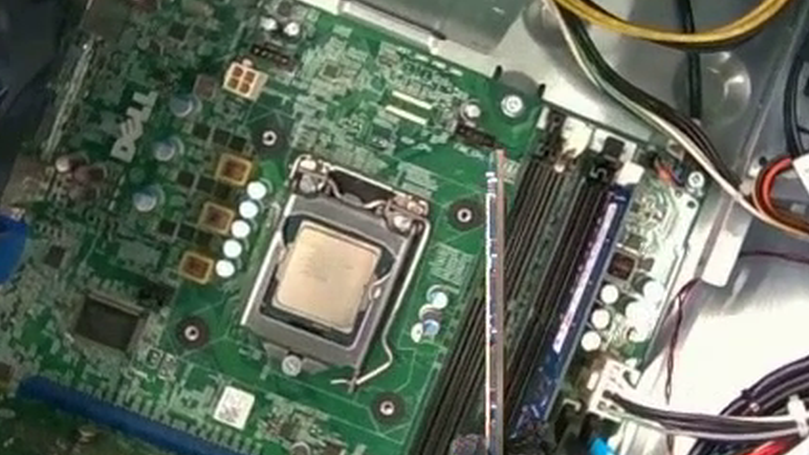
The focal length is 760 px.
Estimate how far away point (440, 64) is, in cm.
27.5
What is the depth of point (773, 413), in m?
0.232
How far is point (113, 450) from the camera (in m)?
0.247
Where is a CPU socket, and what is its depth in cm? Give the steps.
Pixel: (349, 239)
Edge pixels: (300, 355), (368, 181)
Apparent size = sqrt((368 - 300)^2 + (355 - 181)^2) = 187 px
Physical size: about 6.6 cm
Depth = focal length * physical size / apparent size = 760 * 6.6 / 187 = 26.8 cm
